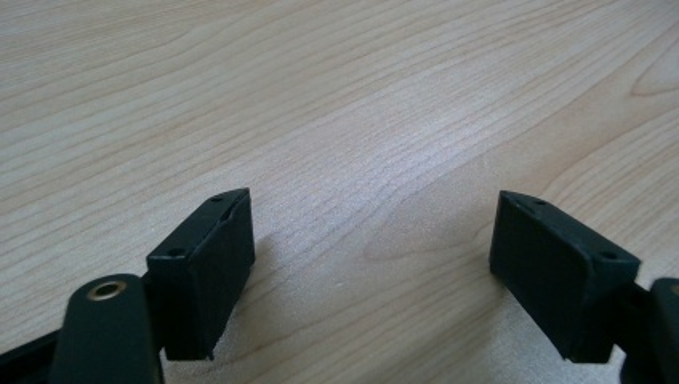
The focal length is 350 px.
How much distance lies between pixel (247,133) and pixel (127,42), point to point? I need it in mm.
78 mm

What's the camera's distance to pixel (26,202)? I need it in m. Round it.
0.11 m

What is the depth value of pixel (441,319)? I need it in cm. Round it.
10 cm

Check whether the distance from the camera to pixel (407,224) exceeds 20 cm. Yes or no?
No

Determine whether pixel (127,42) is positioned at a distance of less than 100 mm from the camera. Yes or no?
No

